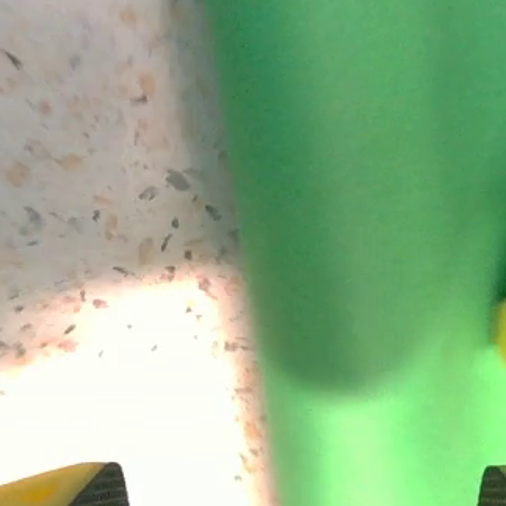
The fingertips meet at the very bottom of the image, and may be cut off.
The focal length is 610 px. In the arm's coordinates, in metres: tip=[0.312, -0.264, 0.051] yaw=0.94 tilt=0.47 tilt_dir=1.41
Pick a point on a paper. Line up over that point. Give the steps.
Paper: pixel (387, 209)
Where the gripper would land: (220, 382)
Gap right in the picture ≈ 0.030 m
Gap up in the picture ≈ 0.037 m
Picture right, in the arm's axes = (cos(yaw), sin(yaw)) = (cos(0.94), sin(0.94)) = (0.590, 0.808)
Picture up, in the arm's axes = (-sin(yaw), cos(yaw)) = (-0.808, 0.590)
Move = gap right * picture right + gap up * picture up = 0.030 * (0.590, 0.808) + 0.037 * (-0.808, 0.590) = (-0.012, 0.046) m
Target = tip + move = (0.312, -0.264) + (-0.012, 0.046) = (0.300, -0.218) m
Length of the move = sqrt((-0.012)^2 + 0.046^2) = 0.048 m
Lined up to begin with (within 0.02 m)? 0.048 >= 0.02, so no
